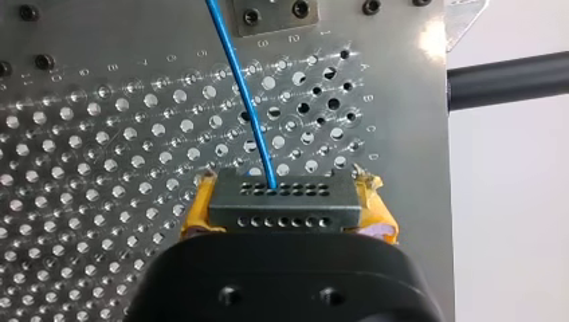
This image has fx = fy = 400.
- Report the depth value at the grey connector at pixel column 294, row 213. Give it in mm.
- It's 112 mm away.
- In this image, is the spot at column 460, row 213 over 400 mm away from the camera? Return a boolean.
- False
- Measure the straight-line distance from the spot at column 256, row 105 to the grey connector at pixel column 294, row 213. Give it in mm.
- They're about 180 mm apart.
